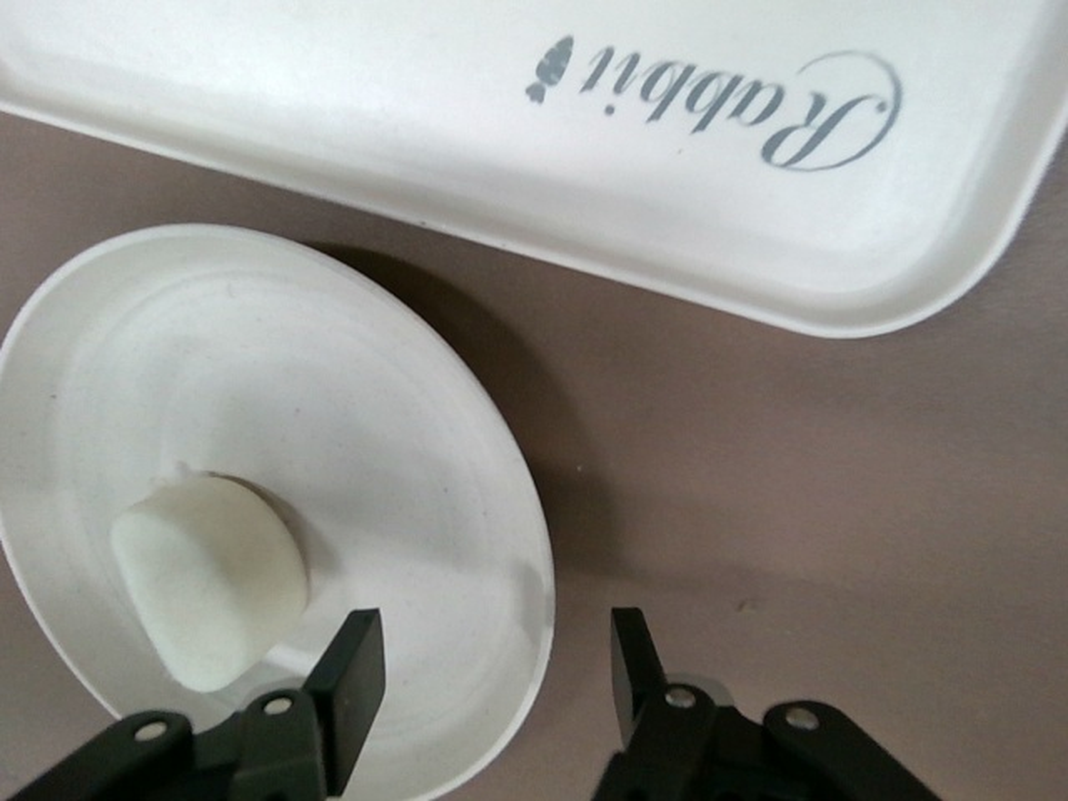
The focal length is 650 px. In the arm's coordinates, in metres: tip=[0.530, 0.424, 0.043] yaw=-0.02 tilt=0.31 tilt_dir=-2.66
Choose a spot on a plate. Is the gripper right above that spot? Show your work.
Plate: at (187, 349)
Spot straight below the gripper: (524, 585)
Gap right in the picture ≈ -0.115 m
Gap up in the picture ≈ 0.064 m
Picture right, in the arm's axes = (cos(yaw), sin(yaw)) = (cos(-0.02), sin(-0.02)) = (1.000, -0.020)
Picture up, in the arm's axes = (-sin(yaw), cos(yaw)) = (0.020, 1.000)
Move = gap right × picture right + gap up × picture up = -0.115 × (1.000, -0.020) + 0.064 × (0.020, 1.000) = (-0.114, 0.066) m
Target = tip + move = (0.530, 0.424) + (-0.114, 0.066) = (0.416, 0.490) m
Distance to move = √((-0.114)² + 0.066²) = 0.132 m
Lined up (within 0.02 m)? 0.132 ≥ 0.02, so no
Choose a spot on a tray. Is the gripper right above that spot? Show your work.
Tray: at (818, 167)
Spot straight below the gripper: (524, 585)
Gap right in the picture ≈ 0.071 m
Gap up in the picture ≈ 0.114 m
Picture right, in the arm's axes = (cos(yaw), sin(yaw)) = (cos(-0.02), sin(-0.02)) = (1.000, -0.020)
Picture up, in the arm's axes = (-sin(yaw), cos(yaw)) = (0.020, 1.000)
Move = gap right × picture right + gap up × picture up = 0.071 × (1.000, -0.020) + 0.114 × (0.020, 1.000) = (0.073, 0.113) m
Target = tip + move = (0.530, 0.424) + (0.073, 0.113) = (0.603, 0.537) m
Distance to move = √(0.073² + 0.113²) = 0.135 m
Lined up (within 0.02 m)? 0.135 ≥ 0.02, so no
